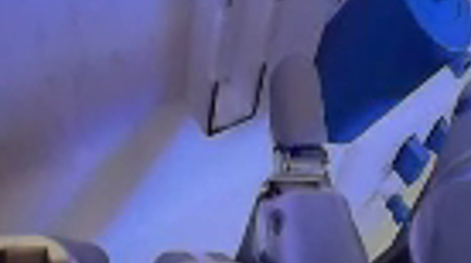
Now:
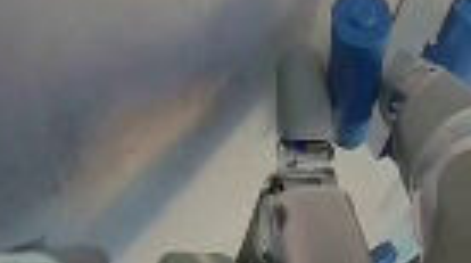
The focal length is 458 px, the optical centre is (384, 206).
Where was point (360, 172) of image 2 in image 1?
hidden
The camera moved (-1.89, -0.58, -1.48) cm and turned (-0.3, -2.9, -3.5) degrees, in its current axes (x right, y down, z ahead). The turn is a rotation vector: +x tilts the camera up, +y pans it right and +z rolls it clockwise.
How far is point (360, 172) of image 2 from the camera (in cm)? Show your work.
In image 1: hidden, so can't triangulate
Depth by eye ~ 23.1 cm
